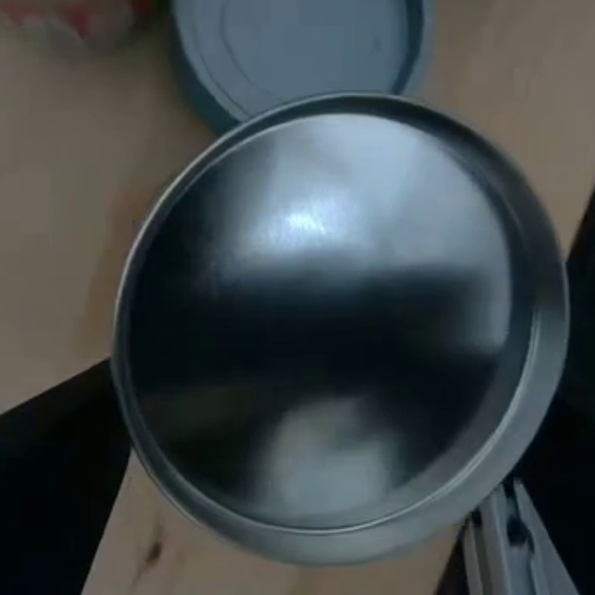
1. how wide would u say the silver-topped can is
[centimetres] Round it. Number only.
6
